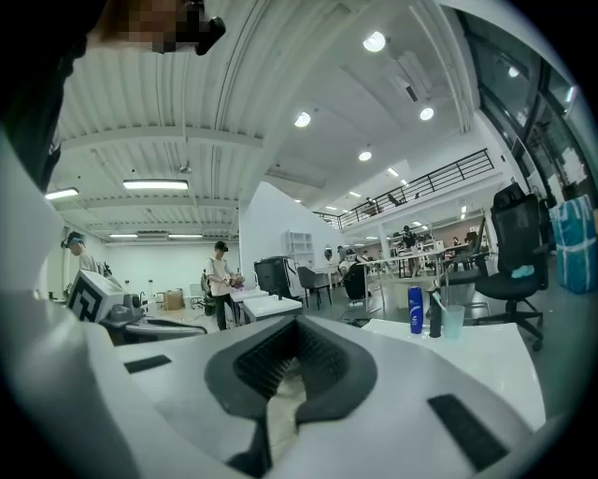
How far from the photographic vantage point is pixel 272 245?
3411 millimetres

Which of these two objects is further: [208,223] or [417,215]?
[417,215]

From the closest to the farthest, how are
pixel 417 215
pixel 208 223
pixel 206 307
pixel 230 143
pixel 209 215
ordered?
1. pixel 230 143
2. pixel 206 307
3. pixel 209 215
4. pixel 208 223
5. pixel 417 215

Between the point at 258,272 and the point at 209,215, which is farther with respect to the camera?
the point at 209,215

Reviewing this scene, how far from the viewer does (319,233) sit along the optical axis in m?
4.663

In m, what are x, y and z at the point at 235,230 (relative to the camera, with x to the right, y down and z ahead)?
(-2.007, -0.445, 4.244)

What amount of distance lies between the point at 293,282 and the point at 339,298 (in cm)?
108.8

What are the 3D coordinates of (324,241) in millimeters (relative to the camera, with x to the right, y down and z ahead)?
(862, -94, 4741)

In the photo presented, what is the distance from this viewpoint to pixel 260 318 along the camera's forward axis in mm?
958

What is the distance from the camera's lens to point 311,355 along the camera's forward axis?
3.09 inches

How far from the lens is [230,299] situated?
202.8 centimetres

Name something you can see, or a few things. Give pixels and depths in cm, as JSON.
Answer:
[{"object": "blue bottle", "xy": [415, 311], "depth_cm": 38.6}]

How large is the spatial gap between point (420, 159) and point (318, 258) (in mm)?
5608

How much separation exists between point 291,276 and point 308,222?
7.599ft

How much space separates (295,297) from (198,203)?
112.68 inches

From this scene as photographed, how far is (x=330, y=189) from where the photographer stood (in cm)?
704.8

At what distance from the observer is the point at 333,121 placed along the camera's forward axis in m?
3.731

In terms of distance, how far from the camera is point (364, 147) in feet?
15.886
